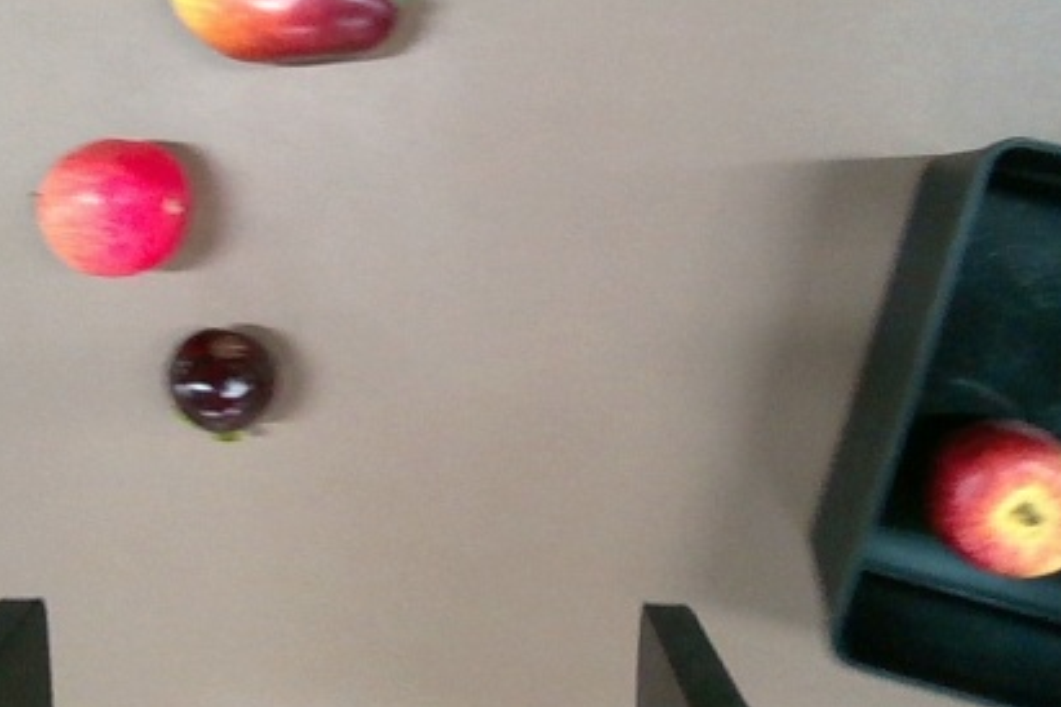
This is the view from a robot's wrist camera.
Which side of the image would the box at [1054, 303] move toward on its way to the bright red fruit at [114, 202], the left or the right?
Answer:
Left.
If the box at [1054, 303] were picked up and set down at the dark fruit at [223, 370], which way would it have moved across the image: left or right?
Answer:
Left.
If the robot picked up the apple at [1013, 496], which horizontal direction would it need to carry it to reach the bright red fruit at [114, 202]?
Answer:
Left.
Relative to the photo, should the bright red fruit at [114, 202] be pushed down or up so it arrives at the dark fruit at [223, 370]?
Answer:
Down.
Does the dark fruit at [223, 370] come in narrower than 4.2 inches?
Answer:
Yes.
